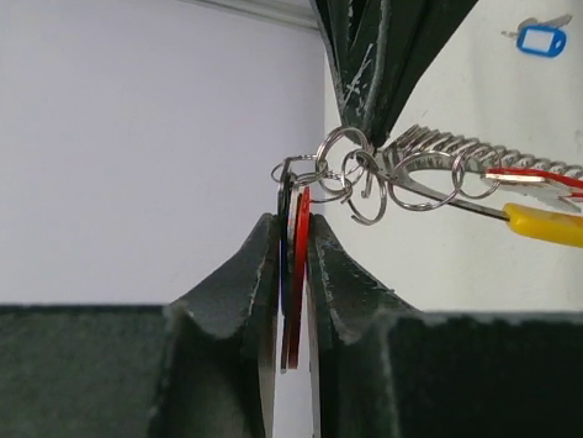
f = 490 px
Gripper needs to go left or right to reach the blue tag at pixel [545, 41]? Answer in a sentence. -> Relative to the gripper, the blue tag at pixel [545, 41] is on the right.
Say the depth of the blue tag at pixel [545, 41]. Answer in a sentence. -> The camera sees the blue tag at pixel [545, 41] at a depth of 378 mm.
